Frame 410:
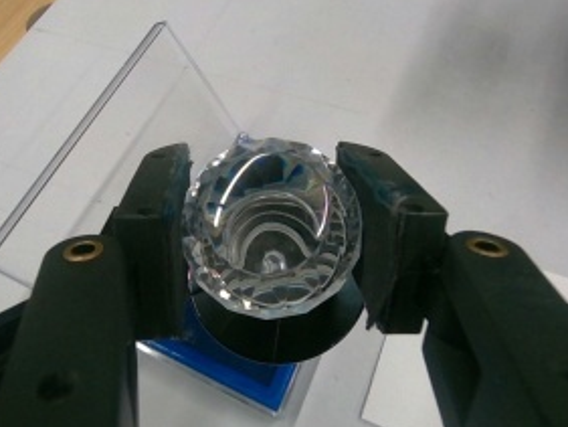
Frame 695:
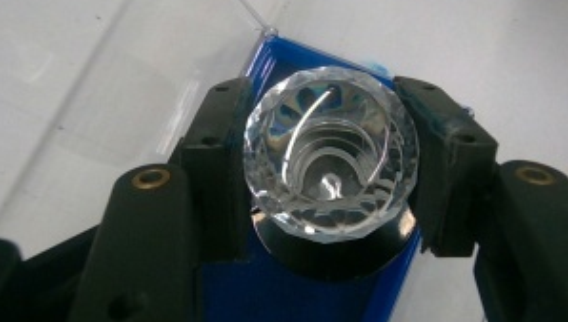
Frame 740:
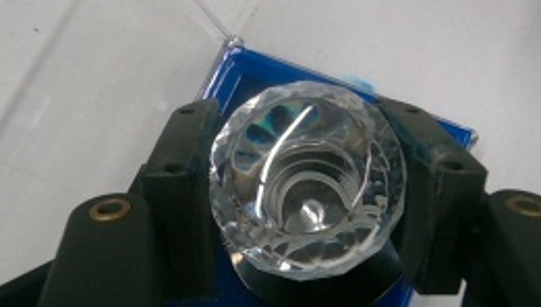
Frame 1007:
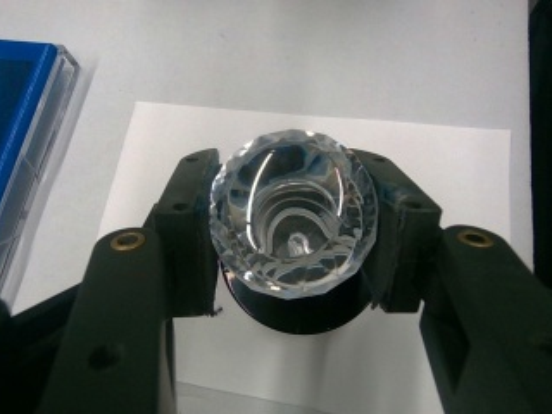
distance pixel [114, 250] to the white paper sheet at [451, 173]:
118 mm.
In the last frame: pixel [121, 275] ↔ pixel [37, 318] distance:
17 mm.
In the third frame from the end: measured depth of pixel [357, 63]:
171 mm.
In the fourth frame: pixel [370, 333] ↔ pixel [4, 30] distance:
213 mm.
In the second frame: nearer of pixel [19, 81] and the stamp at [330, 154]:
The stamp at [330, 154].
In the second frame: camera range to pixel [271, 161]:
99 mm.
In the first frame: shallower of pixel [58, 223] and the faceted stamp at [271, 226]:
The faceted stamp at [271, 226].
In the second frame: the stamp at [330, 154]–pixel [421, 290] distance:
81 mm.
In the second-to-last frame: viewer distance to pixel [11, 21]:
183 mm.
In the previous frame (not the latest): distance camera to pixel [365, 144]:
99 mm.
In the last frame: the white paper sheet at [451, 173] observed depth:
138 mm.
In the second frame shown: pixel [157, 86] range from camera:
181 mm.
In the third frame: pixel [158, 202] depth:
81 mm.
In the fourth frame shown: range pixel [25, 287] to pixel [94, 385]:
117 mm.
